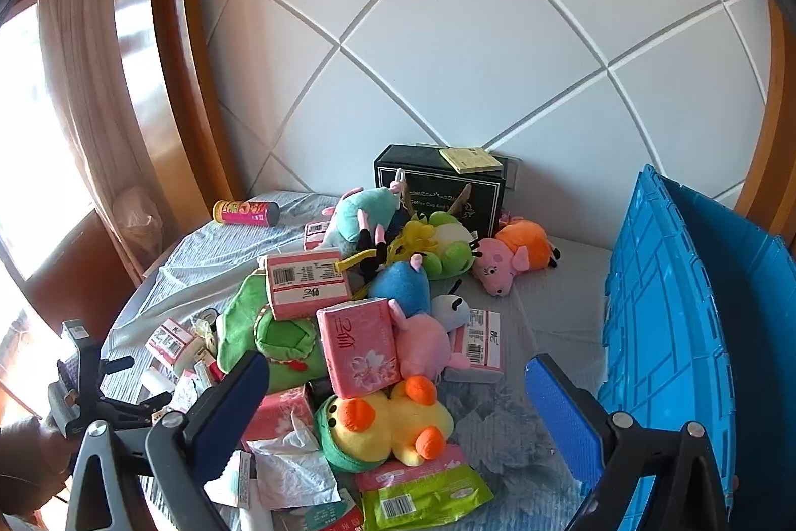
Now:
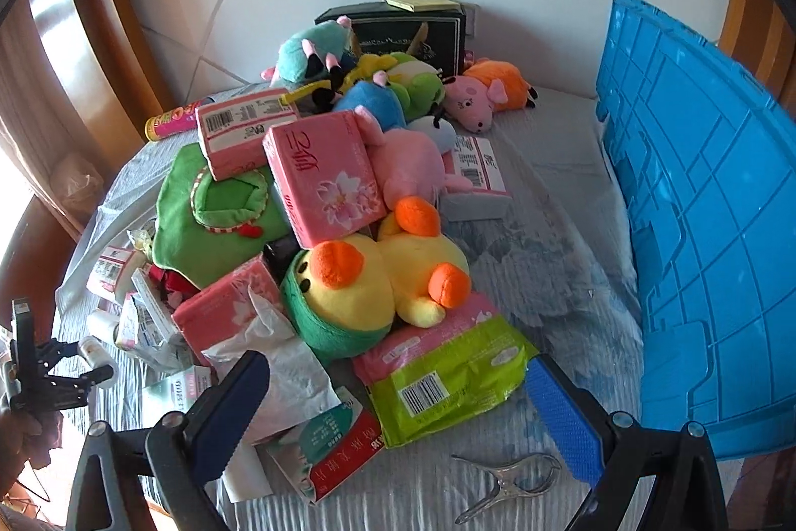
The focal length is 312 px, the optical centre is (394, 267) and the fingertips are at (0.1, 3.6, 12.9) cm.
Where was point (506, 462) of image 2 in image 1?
out of view
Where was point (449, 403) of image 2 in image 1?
[414, 515]
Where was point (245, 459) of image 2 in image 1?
[261, 517]
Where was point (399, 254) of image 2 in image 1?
[401, 415]
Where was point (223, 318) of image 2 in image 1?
[268, 426]
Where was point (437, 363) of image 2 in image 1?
[412, 489]
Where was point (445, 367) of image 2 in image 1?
[417, 493]
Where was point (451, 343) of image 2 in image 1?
[425, 478]
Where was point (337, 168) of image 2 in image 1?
[368, 347]
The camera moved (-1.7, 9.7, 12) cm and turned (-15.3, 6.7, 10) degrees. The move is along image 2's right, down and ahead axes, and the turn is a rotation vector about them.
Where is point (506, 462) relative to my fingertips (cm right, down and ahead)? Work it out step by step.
In image 1: out of view, so can't triangulate
Depth by eye ≈ 24.8 cm
Right of the camera ≈ 11.1 cm
Down from the camera ≈ 19.2 cm
Offset = (right, down, depth) - fingertips = (11.1, 19.2, 24.8) - (0.1, 3.6, 12.9) = (11.0, 15.6, 11.9) cm
Between the fingers? no
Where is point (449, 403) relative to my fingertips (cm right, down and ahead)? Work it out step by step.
In image 1: (414, 515)
Lens distortion: too large to triangulate
Depth by eye ≈ 25.9 cm
Right of the camera ≈ 5.0 cm
Down from the camera ≈ 12.3 cm
Offset = (right, down, depth) - fingertips = (5.0, 12.3, 25.9) - (0.1, 3.6, 12.9) = (4.9, 8.7, 13.0) cm
Between the fingers? no
